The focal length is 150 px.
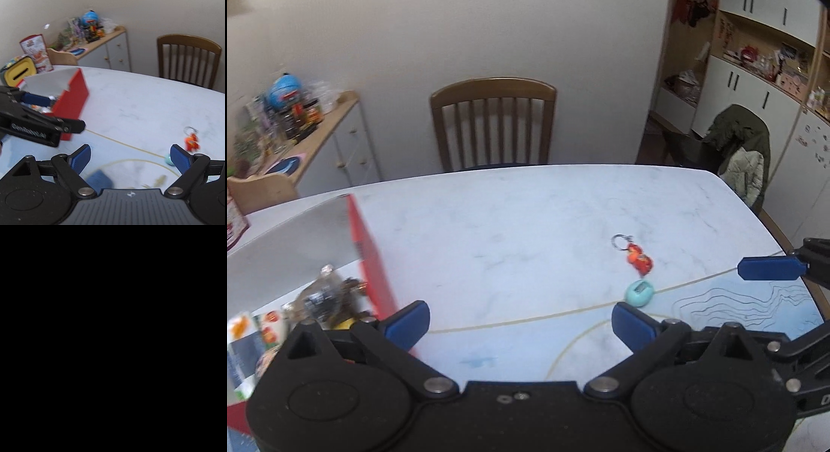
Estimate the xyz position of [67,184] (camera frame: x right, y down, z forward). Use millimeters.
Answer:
(-22, 34, 64)

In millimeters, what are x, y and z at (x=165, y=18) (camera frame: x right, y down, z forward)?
(372, -690, 903)

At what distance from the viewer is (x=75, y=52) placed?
859mm

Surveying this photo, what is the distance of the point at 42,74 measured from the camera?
524 mm

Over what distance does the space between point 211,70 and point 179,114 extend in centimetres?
75.5

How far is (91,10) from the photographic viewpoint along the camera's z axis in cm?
113.1

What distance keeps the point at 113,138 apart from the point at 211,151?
0.823ft

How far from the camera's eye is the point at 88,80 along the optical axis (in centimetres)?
63.0

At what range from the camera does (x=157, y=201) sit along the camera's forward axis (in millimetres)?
49

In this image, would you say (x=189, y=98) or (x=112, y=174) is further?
(x=189, y=98)

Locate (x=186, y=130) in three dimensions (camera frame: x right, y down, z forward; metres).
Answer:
(0.190, 0.048, 0.354)

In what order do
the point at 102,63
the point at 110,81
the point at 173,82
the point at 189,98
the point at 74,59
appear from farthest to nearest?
the point at 102,63, the point at 74,59, the point at 110,81, the point at 173,82, the point at 189,98

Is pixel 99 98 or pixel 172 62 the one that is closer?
pixel 99 98

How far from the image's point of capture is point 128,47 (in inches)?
48.65

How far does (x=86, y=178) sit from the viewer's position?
31.8cm

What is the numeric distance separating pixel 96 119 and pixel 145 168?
0.208 metres

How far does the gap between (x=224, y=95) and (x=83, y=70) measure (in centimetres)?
62.0

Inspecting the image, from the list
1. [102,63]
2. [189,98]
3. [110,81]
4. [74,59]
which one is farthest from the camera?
[102,63]

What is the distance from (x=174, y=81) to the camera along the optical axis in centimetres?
51.5

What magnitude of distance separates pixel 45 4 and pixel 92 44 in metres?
0.486

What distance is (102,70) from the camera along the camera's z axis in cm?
66.9

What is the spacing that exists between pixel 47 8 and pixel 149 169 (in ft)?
3.760

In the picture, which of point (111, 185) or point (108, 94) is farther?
point (108, 94)
